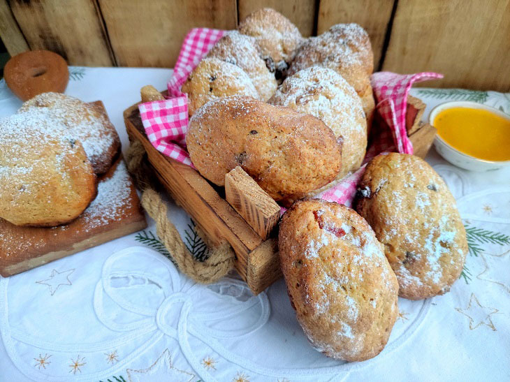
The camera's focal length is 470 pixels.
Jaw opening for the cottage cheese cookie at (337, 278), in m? 0.059 m
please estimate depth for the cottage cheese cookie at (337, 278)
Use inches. 10.3 in
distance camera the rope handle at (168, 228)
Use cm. 32.2 cm
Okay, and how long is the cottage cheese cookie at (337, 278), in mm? 98 mm
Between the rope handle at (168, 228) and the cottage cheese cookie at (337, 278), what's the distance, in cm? 12.4 cm
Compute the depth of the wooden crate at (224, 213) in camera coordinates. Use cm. 29.4 cm
